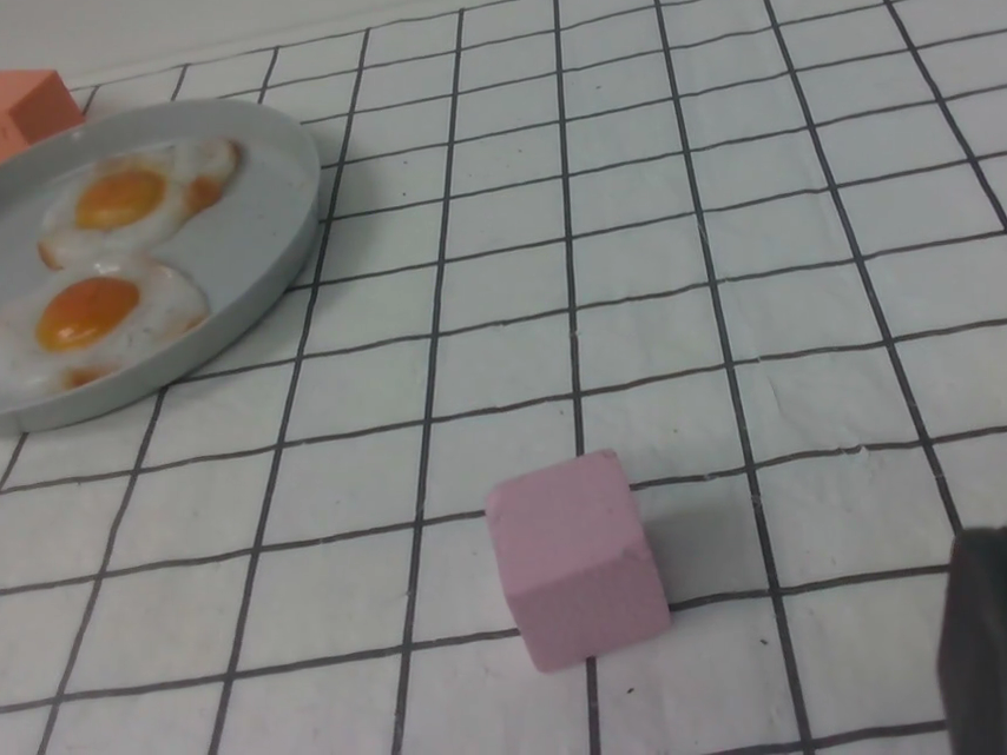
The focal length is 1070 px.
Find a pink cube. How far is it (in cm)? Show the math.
Position in the image: (580, 580)
Edges: (544, 469), (604, 652)
Apparent size = sqrt((604 - 544)^2 + (652 - 469)^2) = 193 px
True size: about 4.7 cm
Distance from the camera = focal length * true size / apparent size = 1070 * 4.7 / 193 = 26.1 cm
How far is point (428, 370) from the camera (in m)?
0.351
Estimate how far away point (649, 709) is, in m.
0.252
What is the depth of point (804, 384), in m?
0.314
